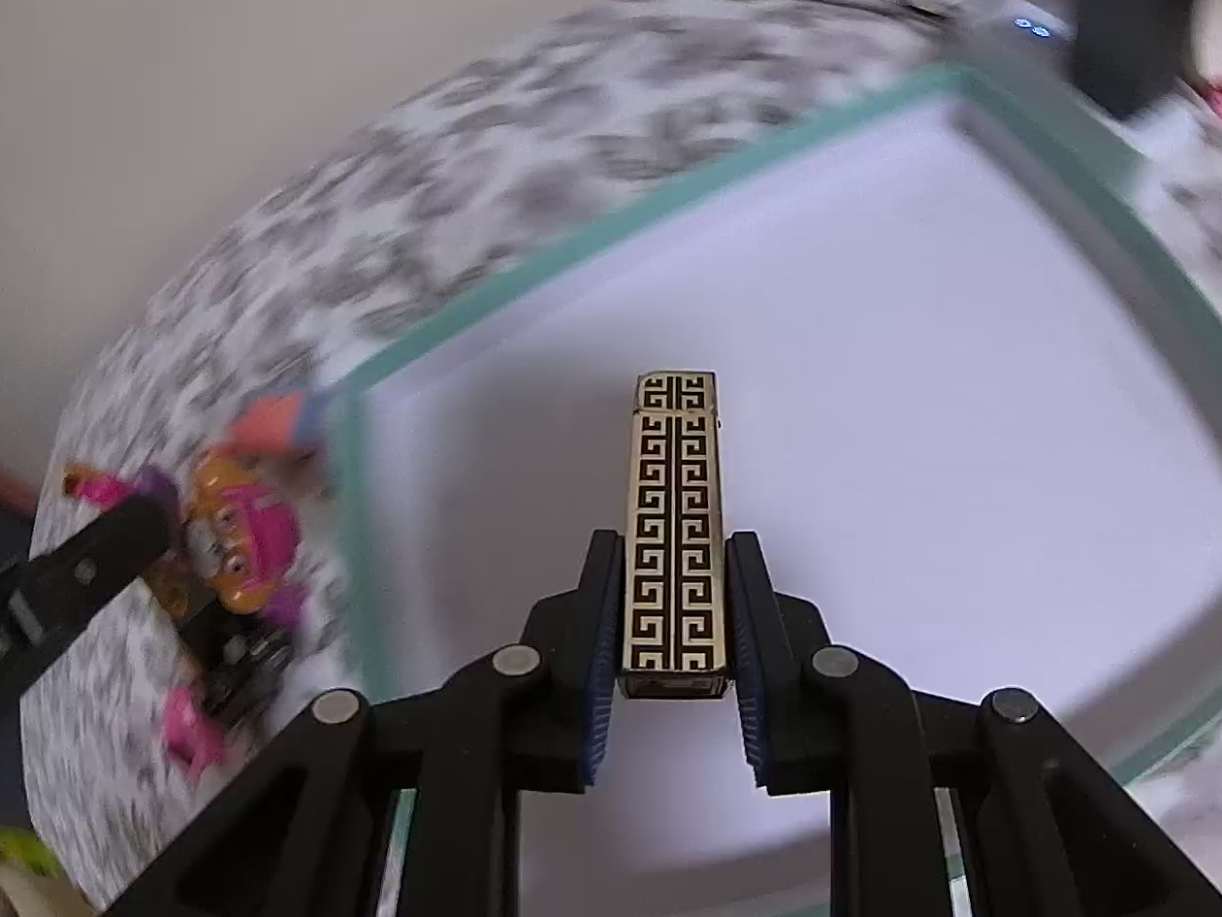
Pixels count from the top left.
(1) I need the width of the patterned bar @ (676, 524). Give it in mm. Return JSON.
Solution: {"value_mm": 19}
